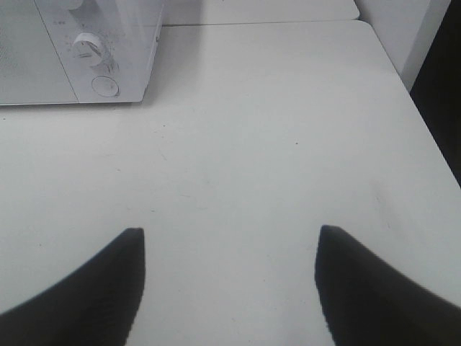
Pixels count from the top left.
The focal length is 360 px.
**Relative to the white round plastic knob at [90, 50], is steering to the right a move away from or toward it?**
away from

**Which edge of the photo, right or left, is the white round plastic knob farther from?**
right

